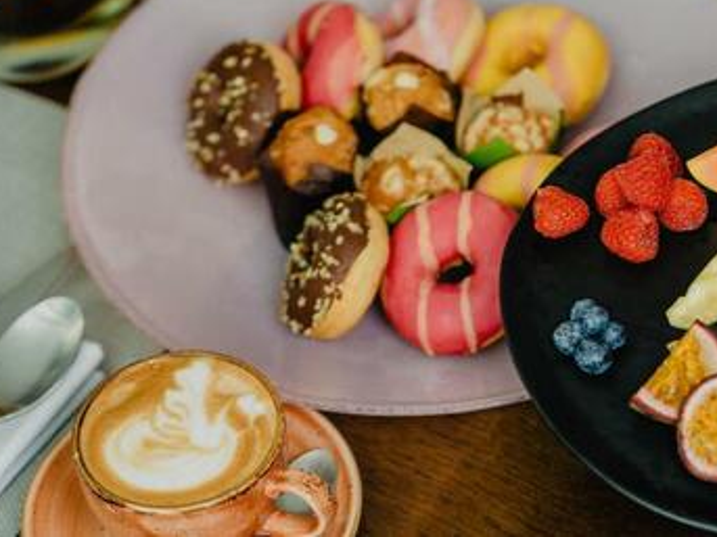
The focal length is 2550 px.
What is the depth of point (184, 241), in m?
1.165
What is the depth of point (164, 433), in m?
1.027
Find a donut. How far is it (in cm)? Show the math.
Location: (437, 253)
Endpoints: (429, 354), (469, 191)
Apparent size = √((469 − 429)² + (354 − 191)²) = 168 px
Actual size ≈ 7.4 cm
Distance from the camera = focal length × actual size / apparent size = 2550 × 7.4 / 168 = 112.3 cm
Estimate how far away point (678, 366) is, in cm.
104.8
